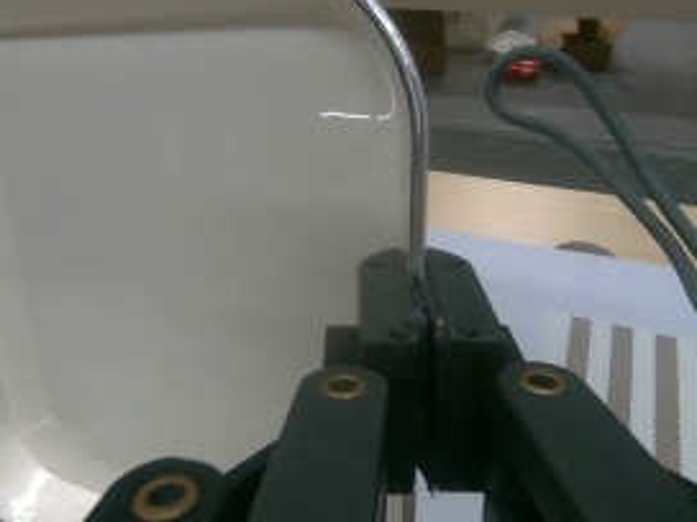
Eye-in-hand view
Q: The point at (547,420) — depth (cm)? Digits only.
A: 6.3
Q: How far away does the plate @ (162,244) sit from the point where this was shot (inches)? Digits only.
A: 6.8
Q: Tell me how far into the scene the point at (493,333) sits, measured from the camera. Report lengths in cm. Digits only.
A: 7.8
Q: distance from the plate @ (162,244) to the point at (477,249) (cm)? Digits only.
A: 24.4
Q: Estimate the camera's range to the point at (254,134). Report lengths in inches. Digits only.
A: 6.0
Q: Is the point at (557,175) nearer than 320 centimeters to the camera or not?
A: Yep.
